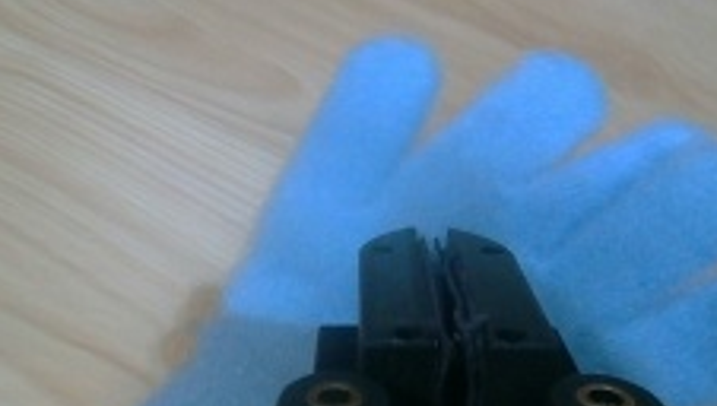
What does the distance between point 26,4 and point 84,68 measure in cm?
3.7

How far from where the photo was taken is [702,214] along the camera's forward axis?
0.191 metres

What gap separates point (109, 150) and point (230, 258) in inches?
2.07

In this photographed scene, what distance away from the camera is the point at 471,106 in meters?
0.212

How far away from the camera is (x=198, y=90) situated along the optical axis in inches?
8.52

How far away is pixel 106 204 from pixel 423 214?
0.292 feet

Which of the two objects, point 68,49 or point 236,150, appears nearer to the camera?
point 236,150

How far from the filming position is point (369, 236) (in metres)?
0.189

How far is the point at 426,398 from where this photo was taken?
79 millimetres

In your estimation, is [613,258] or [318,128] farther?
[318,128]

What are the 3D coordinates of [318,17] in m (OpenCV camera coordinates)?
(-0.013, -0.060, 0.232)

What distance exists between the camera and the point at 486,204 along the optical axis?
19.3 centimetres

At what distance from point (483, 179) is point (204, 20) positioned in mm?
107

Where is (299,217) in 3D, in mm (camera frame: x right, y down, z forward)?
(-16, 4, 192)

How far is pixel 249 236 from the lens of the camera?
18.9 centimetres

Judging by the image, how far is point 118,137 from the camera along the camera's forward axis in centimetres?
20.7

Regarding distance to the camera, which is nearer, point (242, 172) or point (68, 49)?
point (242, 172)

